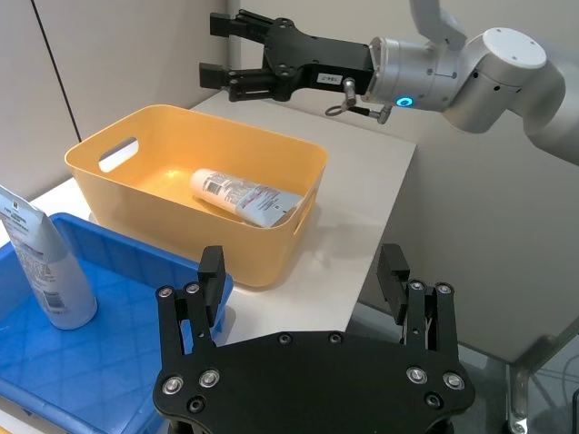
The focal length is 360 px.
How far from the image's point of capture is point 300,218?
0.489 m

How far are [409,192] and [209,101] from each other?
578mm

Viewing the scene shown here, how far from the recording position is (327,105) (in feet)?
2.946

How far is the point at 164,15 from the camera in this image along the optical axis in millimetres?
677

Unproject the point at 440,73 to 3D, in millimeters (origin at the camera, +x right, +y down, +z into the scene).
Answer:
(129, -123, 304)

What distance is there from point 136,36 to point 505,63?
1.968 feet

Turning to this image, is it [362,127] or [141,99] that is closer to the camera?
[141,99]

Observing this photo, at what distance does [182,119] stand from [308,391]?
1.776ft

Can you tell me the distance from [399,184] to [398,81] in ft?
1.413

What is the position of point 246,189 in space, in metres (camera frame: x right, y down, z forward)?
(-0.065, -0.042, 0.544)

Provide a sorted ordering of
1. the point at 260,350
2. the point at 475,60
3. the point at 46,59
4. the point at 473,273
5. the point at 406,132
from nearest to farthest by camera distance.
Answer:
the point at 260,350, the point at 475,60, the point at 46,59, the point at 406,132, the point at 473,273

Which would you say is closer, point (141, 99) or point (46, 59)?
point (46, 59)

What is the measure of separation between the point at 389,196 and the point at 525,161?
15.07 inches

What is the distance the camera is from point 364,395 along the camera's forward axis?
103 millimetres

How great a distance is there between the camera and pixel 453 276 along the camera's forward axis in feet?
3.590

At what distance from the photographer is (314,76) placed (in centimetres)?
30.1

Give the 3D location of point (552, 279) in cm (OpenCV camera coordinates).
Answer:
(72.1, 17.1, 97.1)

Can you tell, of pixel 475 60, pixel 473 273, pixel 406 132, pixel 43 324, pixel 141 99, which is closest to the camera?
pixel 475 60

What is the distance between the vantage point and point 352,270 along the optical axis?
1.685ft

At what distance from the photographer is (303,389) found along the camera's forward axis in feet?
0.341

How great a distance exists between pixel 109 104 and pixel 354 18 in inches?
20.57

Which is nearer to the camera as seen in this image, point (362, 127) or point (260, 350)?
point (260, 350)

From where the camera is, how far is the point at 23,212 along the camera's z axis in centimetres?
28.9
